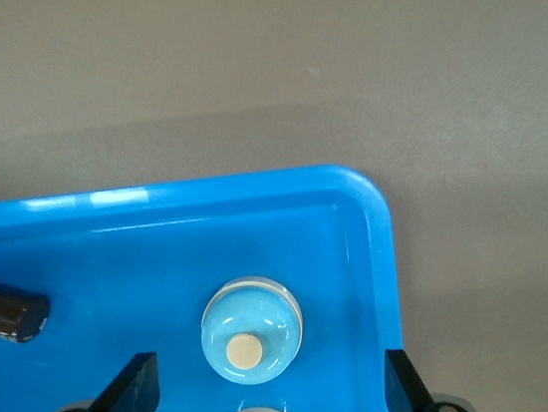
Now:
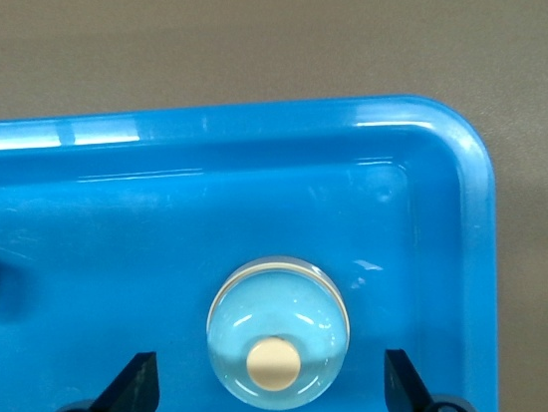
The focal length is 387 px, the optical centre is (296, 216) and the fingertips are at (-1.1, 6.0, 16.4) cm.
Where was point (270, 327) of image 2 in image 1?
[242, 327]
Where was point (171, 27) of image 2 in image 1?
[168, 117]
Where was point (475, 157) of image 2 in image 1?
[377, 204]
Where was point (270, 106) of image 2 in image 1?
[235, 177]
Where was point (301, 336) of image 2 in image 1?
[263, 332]
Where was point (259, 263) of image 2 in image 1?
[236, 282]
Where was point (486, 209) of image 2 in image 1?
[386, 240]
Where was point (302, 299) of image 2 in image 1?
[264, 307]
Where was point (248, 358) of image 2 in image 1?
[227, 349]
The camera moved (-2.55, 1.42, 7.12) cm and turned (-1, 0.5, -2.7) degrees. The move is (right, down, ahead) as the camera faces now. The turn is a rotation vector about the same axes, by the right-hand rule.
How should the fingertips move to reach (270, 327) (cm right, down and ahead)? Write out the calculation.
Same point in image 1: (242, 327)
Lens distortion: small
Corrected for the turn = (242, 327) rotated by (1, -0.5, 2.7) degrees = (234, 317)
Parallax in x = 234 − 270 = -36 px
Pixels from centre = 234 − 296 = -62 px
Depth = (focal length × move right − pixels from centre × move ahead) ÷ parallax = (387 × (-2.55) − (-62) × 7.12) ÷ (-36) = (-986.85 − (-441.44)) ÷ (-36) = -545.41 ÷ (-36) = 15.2 cm
Right of the camera = (x − centre x) × depth ÷ focal length = (270 − 296) × 15.2 ÷ 387 = -1.0 cm
Down from the camera = (y − centre y) × depth ÷ focal length = (327 − 216) × 15.2 ÷ 387 = 4.4 cm
From the fingertips = (right, down, depth) − fingertips = (-1.0, 4.4, 15.2) − (-1.1, 6.0, 16.4) = (0.1, -1.6, -1.2) cm
Is that point where the fingertips would close? maybe
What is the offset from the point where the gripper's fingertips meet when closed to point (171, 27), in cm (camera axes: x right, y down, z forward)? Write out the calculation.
Same point in image 1: (168, 117)
Lens distortion: small
Corrected for the turn = (168, 117) rotated by (1, -0.5, 2.7) degrees = (169, 103)
Parallax in y = 103 − 27 = 76 px
Pixels from centre = 103 − 216 = -113 px
Depth = (focal length × move down − pixels from centre × move ahead) ÷ parallax = (387 × 1.42 − (-113) × 7.12) ÷ 76 = (549.54 − (-804.56)) ÷ 76 = 1354.1 ÷ 76 = 17.8 cm
Right of the camera ≈ -5.8 cm
Down from the camera ≈ -8.9 cm
From the fingertips = (right, down, depth) − fingertips = (-5.8, -8.9, 17.8) − (-1.1, 6.0, 16.4) = (-4.7, -14.9, 1.4) cm
Is that point where the fingertips would close? no
